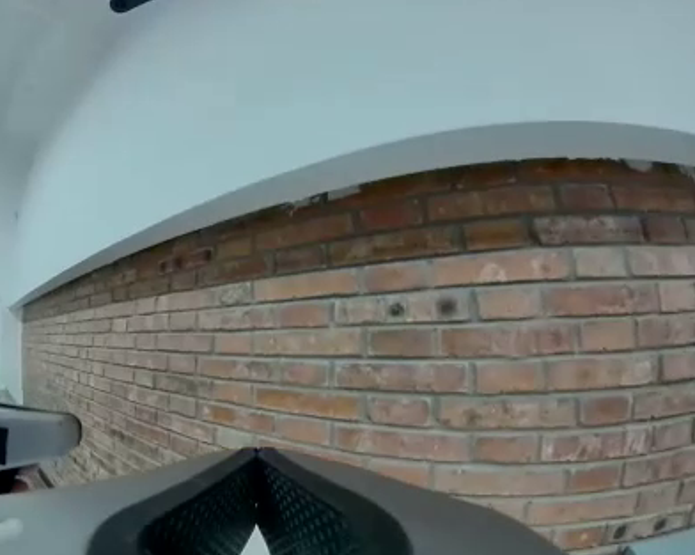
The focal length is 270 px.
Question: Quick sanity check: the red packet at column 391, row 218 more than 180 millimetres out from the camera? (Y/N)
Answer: I can't answer that: there isn't a red packet in the photo.

Question: Is a brick wall in the frame? (Y/N)
Answer: Y

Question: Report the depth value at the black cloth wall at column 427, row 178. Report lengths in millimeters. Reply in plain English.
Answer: This photo doesn't show any black cloth wall.

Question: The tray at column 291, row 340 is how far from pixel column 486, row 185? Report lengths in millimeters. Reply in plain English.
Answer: No tray in view, so I can't say.

